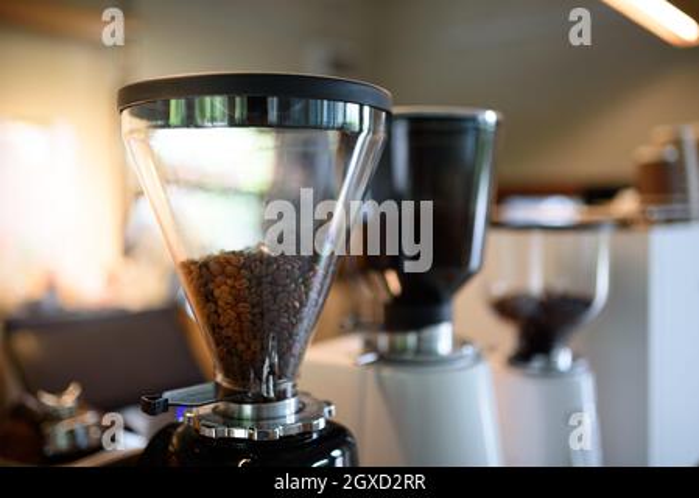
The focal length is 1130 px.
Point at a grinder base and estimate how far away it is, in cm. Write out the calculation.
Location: (249, 450)
Edge pixels: (144, 452), (355, 448)
Apparent size = sqrt((355 - 144)^2 + (452 - 448)^2) = 211 px
Actual size: about 16.2 cm
Depth = focal length * actual size / apparent size = 1130 * 16.2 / 211 = 86.8 cm
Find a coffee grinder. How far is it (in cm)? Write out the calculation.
Location: (252, 248)
Edge pixels: (249, 462), (256, 73)
Apparent size = sqrt((256 - 249)^2 + (462 - 73)^2) = 389 px
Actual size: about 30.2 cm
Depth = focal length * actual size / apparent size = 1130 * 30.2 / 389 = 87.7 cm
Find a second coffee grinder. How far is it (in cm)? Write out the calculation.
Location: (416, 330)
Edge pixels: (403, 464), (444, 109)
Apparent size = sqrt((444 - 403)^2 + (464 - 109)^2) = 357 px
Actual size: about 33.7 cm
Depth = focal length * actual size / apparent size = 1130 * 33.7 / 357 = 106.7 cm
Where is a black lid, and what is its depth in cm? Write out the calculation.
Location: (256, 89)
Edge pixels: (122, 89), (389, 95)
Apparent size = sqrt((389 - 122)^2 + (95 - 89)^2) = 267 px
Actual size: about 19.4 cm
Depth = focal length * actual size / apparent size = 1130 * 19.4 / 267 = 82.1 cm
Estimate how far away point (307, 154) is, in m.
0.89
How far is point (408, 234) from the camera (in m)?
1.07
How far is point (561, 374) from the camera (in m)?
1.26
